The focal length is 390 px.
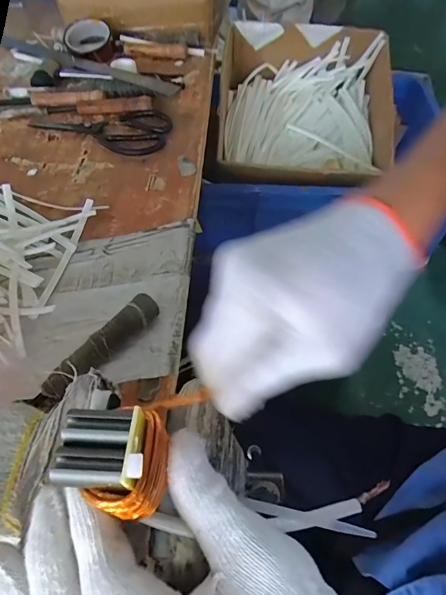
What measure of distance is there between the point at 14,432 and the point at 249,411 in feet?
0.47

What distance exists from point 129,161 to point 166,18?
510mm

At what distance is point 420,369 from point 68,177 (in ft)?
3.86

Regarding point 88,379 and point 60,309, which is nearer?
point 88,379

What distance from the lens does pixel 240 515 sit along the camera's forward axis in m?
0.19

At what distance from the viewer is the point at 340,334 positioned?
19.2 centimetres

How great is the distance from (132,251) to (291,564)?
37.0 centimetres

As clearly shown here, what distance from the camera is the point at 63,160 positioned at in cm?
60.4

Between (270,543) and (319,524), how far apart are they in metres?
0.05

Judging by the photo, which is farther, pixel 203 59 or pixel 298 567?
pixel 203 59

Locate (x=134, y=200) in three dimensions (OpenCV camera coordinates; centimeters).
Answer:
(-12.1, -13.4, 54.0)

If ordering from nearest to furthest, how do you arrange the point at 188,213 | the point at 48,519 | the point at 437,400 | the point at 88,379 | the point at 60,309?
the point at 48,519
the point at 88,379
the point at 60,309
the point at 188,213
the point at 437,400

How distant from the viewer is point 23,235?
466 millimetres

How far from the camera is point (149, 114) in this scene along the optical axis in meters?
0.67

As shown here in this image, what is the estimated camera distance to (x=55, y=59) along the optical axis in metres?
0.75

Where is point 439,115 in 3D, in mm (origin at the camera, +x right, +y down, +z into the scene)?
(535, -450, 968)

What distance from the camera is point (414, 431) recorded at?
0.51 metres

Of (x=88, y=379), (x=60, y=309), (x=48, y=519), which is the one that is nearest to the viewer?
(x=48, y=519)

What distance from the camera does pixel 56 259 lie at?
46.8 cm

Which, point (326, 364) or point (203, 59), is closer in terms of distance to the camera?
point (326, 364)

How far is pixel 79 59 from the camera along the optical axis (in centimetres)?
77.9

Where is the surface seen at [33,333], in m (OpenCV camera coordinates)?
(-0.195, 0.037, 0.403)
